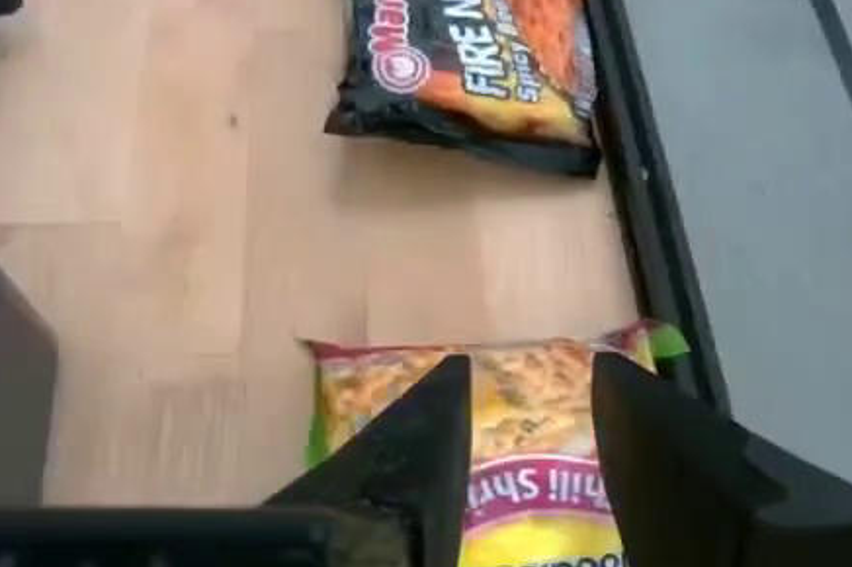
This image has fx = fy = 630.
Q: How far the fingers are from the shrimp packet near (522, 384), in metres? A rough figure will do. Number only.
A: 0.10
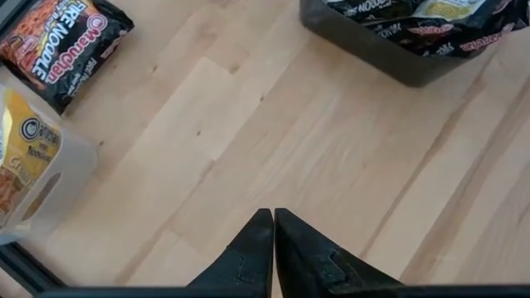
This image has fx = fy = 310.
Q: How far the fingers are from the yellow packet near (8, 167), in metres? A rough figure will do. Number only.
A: 0.25
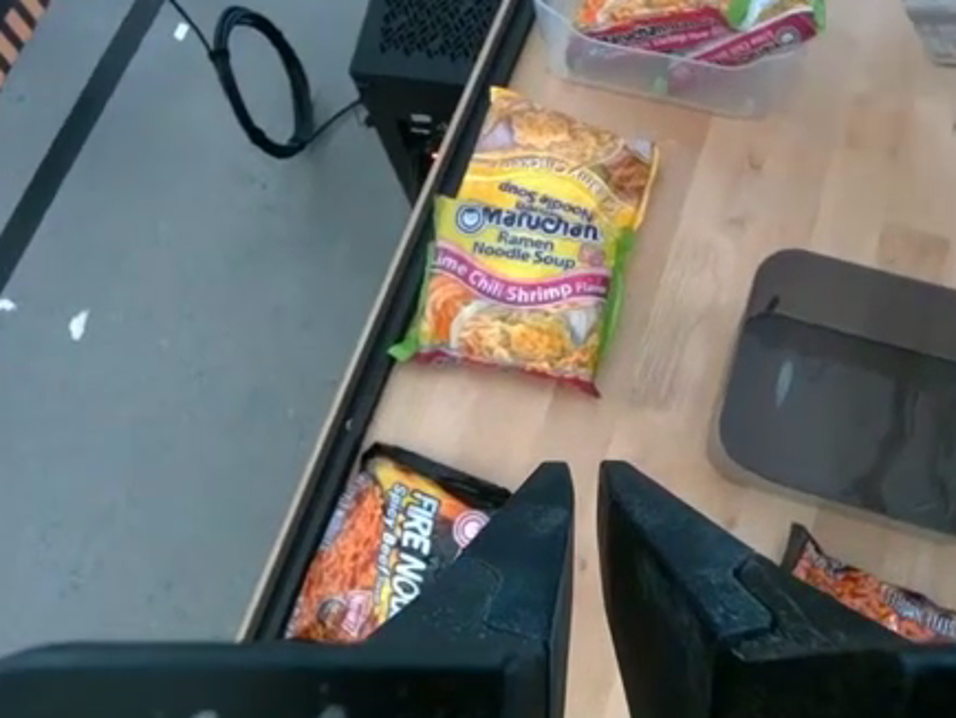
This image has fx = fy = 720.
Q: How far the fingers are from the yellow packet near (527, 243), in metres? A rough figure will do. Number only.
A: 0.37
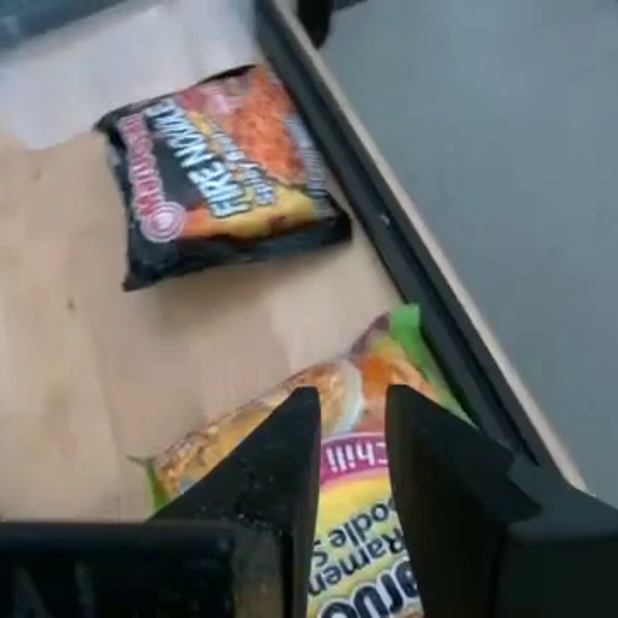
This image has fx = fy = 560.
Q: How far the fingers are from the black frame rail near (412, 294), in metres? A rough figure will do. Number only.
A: 0.17
